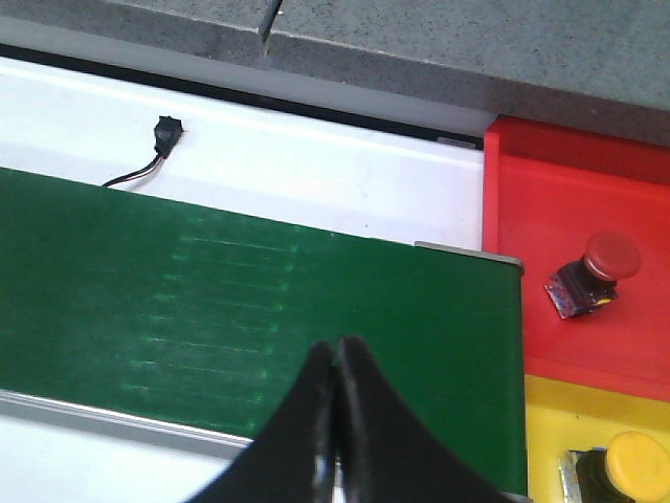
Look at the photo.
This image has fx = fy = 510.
Operator: As the frame is displayed, does the red button at pixel (612, 259) sit down or up from the yellow button at pixel (635, 461)?
[A] up [B] down
Robot: [A] up
Operator: To reach the yellow tray at pixel (568, 416) in this image, which way should the red button at pixel (612, 259) go vertically?
[A] down [B] up
Robot: [A] down
Operator: Is the yellow tray at pixel (568, 416) to the left or right of the gripper in the image?
[A] left [B] right
Robot: [B] right
Operator: Please indicate whether the gripper jaws are to the right or left of the red button at pixel (612, 259) in the image.
[A] right [B] left
Robot: [B] left
Operator: Do your fingertips sit right of the yellow button at pixel (635, 461)?
[A] No [B] Yes
Robot: [A] No
